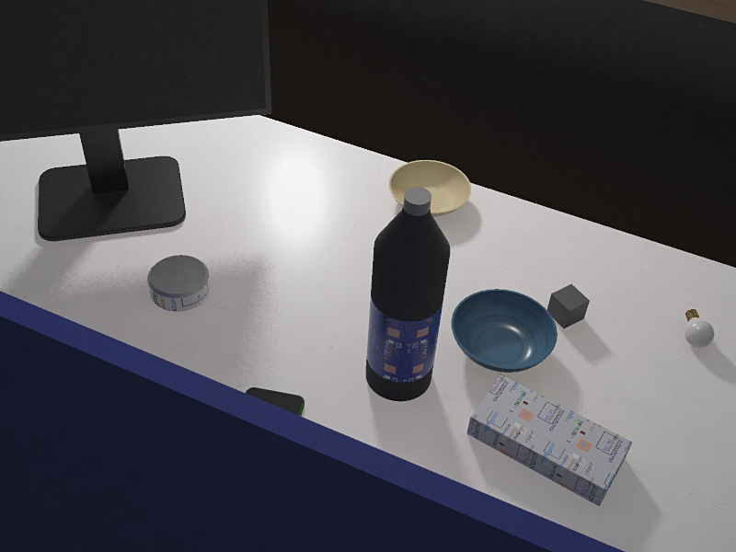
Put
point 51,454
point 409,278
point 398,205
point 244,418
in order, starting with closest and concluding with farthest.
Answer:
point 244,418 → point 51,454 → point 409,278 → point 398,205

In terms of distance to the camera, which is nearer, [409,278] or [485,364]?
[409,278]

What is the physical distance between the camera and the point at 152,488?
0.750 meters

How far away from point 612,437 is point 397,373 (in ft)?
0.893

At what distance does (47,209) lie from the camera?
54.29 inches

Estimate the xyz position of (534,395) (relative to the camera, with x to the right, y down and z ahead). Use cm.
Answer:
(21.0, 15.0, 113.4)

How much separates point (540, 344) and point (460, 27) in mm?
743

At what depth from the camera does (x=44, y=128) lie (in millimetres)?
1295

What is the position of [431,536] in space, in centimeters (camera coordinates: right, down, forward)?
(4.3, 17.5, 60.3)

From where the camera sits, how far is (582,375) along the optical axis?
3.960 feet

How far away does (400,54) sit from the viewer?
1800mm

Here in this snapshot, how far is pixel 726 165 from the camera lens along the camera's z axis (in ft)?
5.409

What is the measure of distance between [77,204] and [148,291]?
0.715 ft

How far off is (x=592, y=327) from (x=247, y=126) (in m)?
0.691

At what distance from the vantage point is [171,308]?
4.094ft

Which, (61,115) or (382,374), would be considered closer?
(382,374)

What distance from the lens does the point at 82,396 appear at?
0.693m
